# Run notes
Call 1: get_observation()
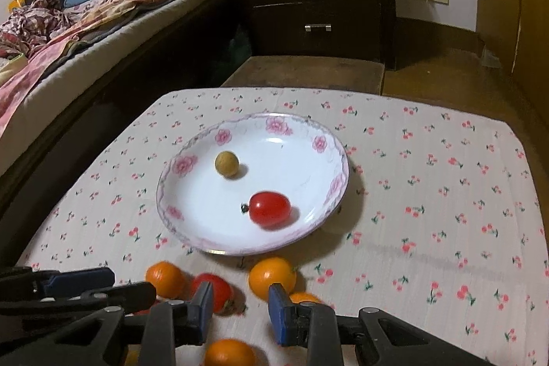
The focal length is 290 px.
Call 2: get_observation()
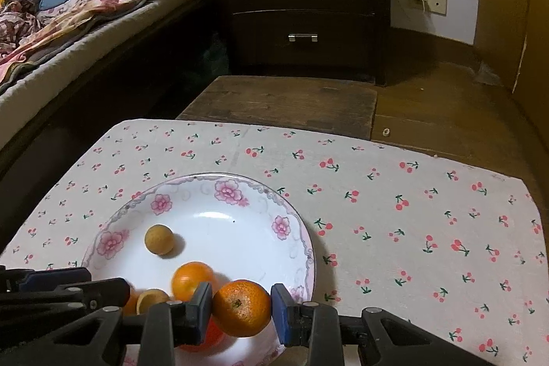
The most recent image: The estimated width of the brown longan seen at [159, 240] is 0.027 m.
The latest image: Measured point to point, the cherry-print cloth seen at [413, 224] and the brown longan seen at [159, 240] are 0.214 m apart.
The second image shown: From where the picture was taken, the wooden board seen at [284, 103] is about 0.383 m away.
